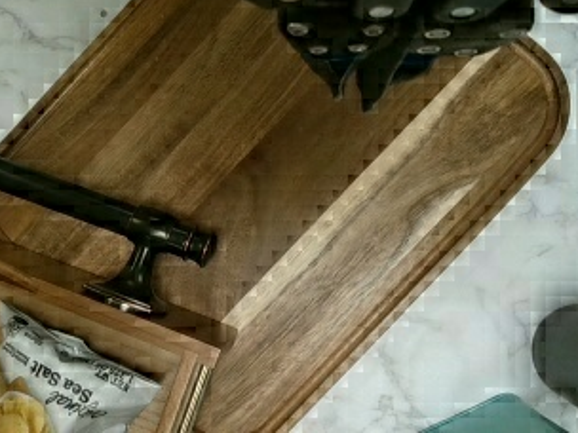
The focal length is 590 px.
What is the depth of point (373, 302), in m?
0.423
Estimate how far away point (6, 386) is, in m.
0.394
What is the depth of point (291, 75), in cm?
44.0
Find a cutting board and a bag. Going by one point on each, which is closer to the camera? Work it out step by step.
Cutting board: at (402, 234), depth ≈ 42.3 cm
Bag: at (67, 380), depth ≈ 38.0 cm
Compare the depths: 38.0 < 42.3
Closer: bag
